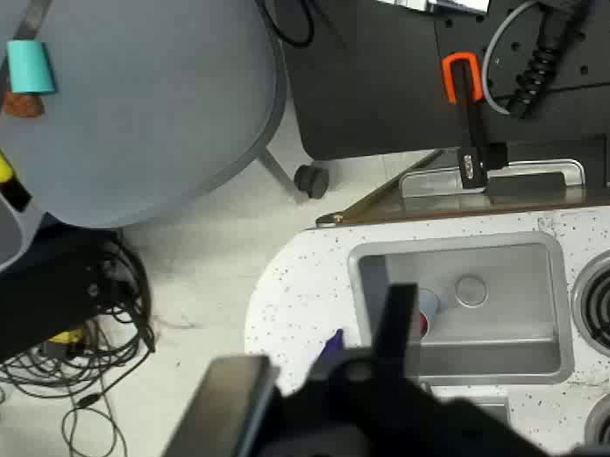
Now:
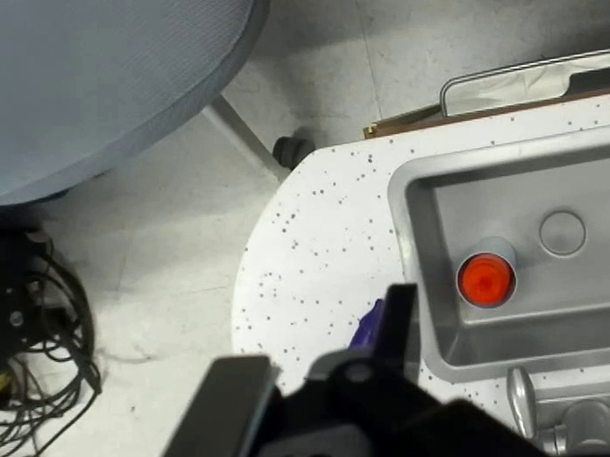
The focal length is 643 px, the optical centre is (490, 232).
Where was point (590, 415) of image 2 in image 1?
hidden
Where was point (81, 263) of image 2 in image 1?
[143, 247]
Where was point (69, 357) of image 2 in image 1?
[131, 320]
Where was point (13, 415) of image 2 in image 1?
[86, 361]
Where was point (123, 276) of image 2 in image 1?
[174, 260]
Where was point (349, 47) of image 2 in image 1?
hidden
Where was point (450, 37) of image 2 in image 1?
hidden
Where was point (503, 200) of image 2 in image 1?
[433, 264]
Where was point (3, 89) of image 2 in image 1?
[97, 152]
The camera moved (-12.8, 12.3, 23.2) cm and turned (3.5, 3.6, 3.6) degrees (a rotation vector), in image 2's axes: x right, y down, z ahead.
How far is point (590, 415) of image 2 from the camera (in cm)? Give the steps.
Match in image 1: hidden, so can't triangulate
Estimated depth ≈ 46.8 cm
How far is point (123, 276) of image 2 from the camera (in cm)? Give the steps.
Match in image 1: (174, 260)
Lens distortion: small
Corrected for the turn = (174, 260) rotated by (-3.5, -3.6, -3.6) degrees = (124, 323)
Shift in y = 323 - 276 = 47 px
Pixels from centre = 323 - 232 = 91 px
Depth = (focal length × move down - pixels from centre × move ahead) / shift = (643 × 12.3 - 91 × 23.2) / 47 = (7908.9 - 2111.2) / 47 = 5797.7 / 47 = 123.4 cm
